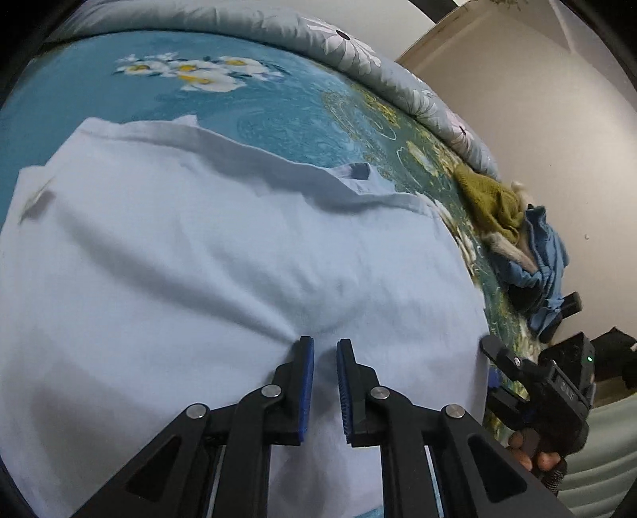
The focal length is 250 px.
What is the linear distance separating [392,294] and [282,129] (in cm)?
17.6

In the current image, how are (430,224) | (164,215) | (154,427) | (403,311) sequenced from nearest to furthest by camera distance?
(154,427) → (164,215) → (403,311) → (430,224)

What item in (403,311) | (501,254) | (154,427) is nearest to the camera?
(154,427)

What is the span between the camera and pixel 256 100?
196mm

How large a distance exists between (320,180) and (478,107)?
106.46 inches

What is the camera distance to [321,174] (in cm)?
16.1

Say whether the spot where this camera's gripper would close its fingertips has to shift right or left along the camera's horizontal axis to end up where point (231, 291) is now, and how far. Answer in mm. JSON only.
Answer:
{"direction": "left", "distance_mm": 42}

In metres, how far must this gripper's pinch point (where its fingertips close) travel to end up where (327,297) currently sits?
0.025

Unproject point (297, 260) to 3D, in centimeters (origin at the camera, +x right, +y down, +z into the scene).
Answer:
(-1.3, -1.0, 13.5)

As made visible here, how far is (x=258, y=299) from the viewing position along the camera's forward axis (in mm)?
116

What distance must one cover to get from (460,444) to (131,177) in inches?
7.64

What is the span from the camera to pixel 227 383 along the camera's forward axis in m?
0.097

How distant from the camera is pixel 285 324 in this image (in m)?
0.119

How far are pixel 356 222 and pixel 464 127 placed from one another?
0.737 m

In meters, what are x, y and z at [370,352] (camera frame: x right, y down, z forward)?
(0.028, 0.042, 0.135)

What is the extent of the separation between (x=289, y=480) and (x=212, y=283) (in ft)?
0.333

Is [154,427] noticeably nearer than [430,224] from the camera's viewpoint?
Yes

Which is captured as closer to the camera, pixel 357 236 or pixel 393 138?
pixel 357 236

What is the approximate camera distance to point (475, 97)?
1605mm

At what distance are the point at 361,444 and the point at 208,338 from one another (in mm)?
78

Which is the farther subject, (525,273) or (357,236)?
(525,273)

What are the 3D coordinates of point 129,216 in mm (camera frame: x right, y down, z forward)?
(-101, -33, 96)

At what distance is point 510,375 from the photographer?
14.6cm

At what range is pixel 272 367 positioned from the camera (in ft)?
0.358

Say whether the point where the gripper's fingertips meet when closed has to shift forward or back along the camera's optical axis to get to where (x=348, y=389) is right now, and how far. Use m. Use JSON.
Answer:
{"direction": "back", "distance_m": 0.048}

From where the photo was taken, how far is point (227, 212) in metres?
0.126

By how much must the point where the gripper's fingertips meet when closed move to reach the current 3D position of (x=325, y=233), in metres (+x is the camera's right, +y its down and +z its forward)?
(0.003, -0.064, 0.025)
